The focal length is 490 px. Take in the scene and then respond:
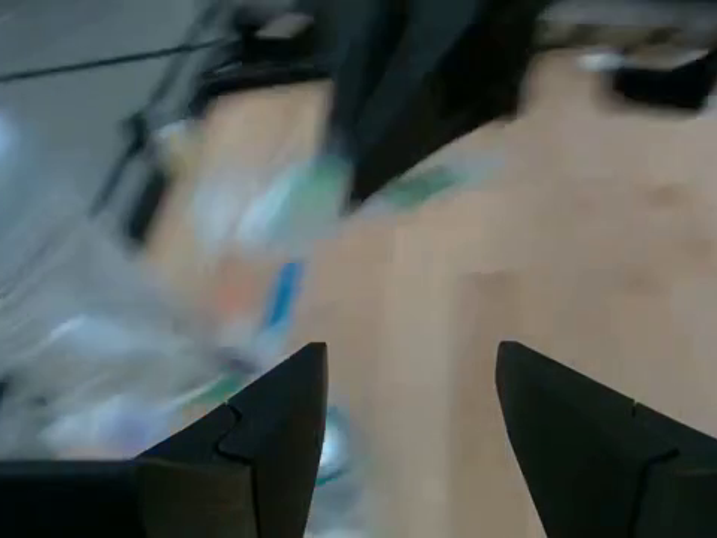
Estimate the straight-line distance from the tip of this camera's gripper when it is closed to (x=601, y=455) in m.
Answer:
0.049

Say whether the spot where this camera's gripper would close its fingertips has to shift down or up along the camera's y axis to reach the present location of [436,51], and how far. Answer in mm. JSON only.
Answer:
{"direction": "up", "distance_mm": 77}

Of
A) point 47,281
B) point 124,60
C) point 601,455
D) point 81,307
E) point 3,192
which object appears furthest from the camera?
point 124,60

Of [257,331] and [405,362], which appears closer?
[405,362]

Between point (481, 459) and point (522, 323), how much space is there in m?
0.099

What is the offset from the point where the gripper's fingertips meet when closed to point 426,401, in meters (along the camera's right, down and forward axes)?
(0.034, 0.069, 0.215)

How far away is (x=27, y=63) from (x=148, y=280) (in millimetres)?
3393

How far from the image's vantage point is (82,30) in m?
2.992

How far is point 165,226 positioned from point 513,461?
0.385 m

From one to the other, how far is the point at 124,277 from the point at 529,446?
10.79 inches

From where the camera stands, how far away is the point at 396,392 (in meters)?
0.333

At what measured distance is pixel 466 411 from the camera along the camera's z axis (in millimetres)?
314

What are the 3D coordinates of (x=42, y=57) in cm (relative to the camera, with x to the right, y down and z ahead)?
(-188.0, -125.8, 289.0)

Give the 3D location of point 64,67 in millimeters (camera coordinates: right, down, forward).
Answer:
(-1660, -1136, 2746)

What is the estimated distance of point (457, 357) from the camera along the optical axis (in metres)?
0.337

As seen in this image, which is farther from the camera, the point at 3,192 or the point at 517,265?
the point at 517,265

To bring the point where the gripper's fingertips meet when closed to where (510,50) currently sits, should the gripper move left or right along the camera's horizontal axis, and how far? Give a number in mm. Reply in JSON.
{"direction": "right", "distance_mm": 33}

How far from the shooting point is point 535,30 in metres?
0.137

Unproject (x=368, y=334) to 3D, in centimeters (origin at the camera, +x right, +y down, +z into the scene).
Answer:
(0.7, 4.9, 36.5)

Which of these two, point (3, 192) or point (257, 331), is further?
point (257, 331)

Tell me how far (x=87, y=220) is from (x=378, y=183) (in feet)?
0.703

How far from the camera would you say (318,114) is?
53.7 centimetres

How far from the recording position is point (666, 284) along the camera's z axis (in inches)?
13.05

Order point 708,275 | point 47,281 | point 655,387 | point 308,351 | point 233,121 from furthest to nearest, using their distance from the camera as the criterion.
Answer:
point 233,121
point 708,275
point 655,387
point 47,281
point 308,351

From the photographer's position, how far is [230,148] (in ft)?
1.772

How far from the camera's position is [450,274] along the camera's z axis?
0.378 metres

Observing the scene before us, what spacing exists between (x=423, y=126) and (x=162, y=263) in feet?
1.257
